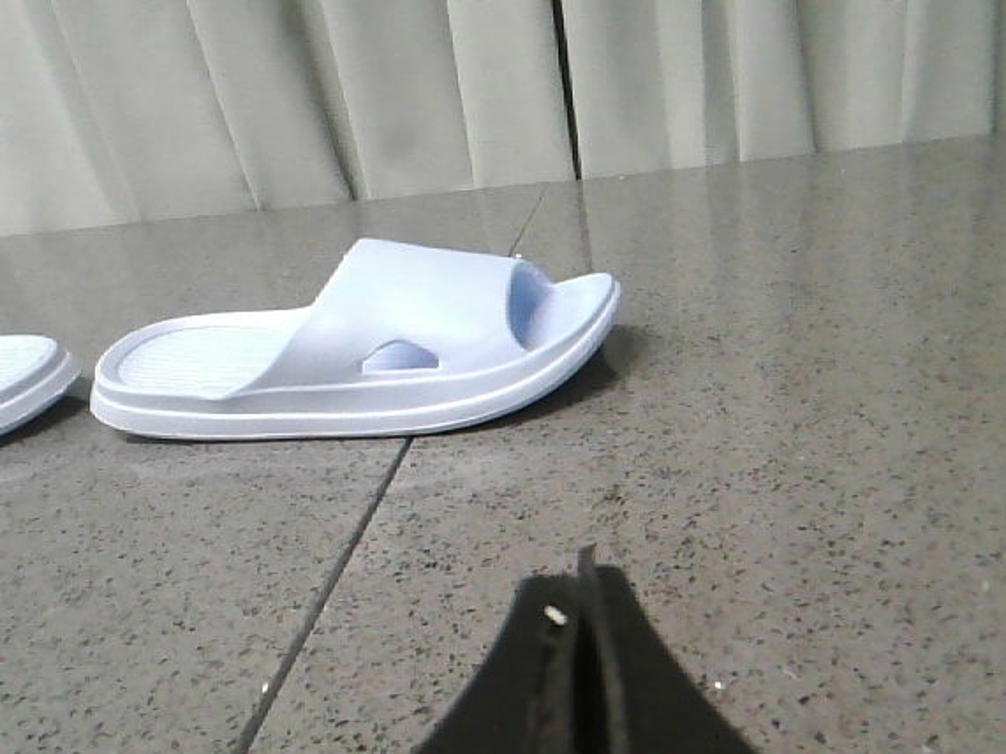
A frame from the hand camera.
- the slipper near <420, 339> maximum length: 228 mm
